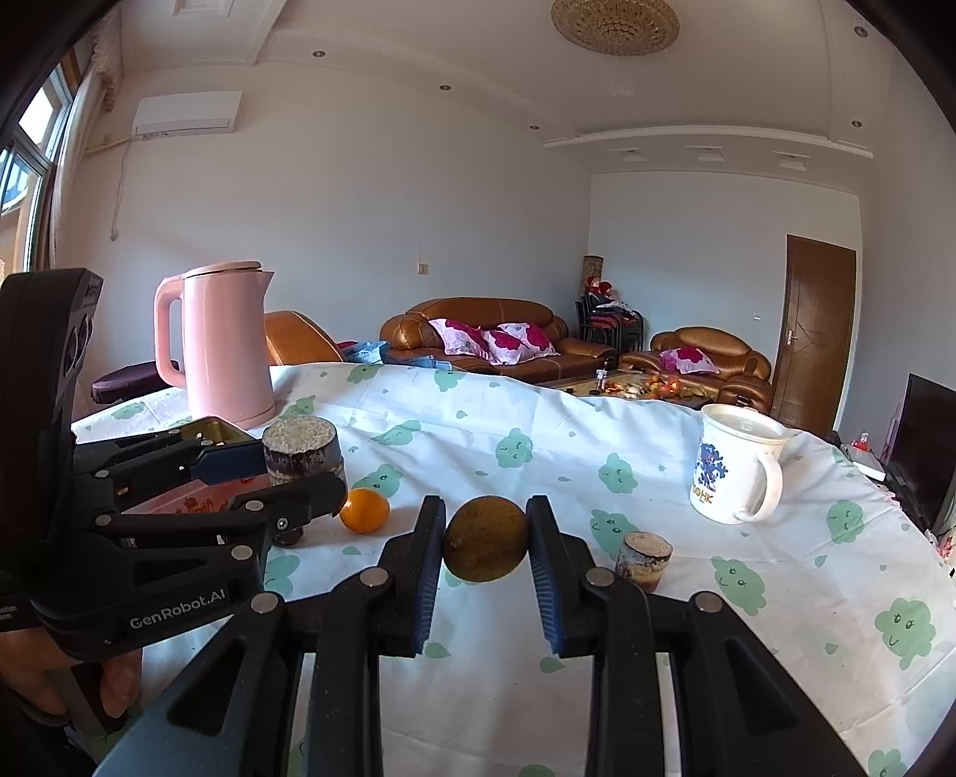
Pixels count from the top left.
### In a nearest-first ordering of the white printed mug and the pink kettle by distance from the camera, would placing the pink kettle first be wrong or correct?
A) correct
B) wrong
B

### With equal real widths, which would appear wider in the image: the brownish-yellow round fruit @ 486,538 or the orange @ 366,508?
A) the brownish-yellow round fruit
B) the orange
A

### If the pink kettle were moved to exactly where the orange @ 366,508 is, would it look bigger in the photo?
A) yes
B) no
A

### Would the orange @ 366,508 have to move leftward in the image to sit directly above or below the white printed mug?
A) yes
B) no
B

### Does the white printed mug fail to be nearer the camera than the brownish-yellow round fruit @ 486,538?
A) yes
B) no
A

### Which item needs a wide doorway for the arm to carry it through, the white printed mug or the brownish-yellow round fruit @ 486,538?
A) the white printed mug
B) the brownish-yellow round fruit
A

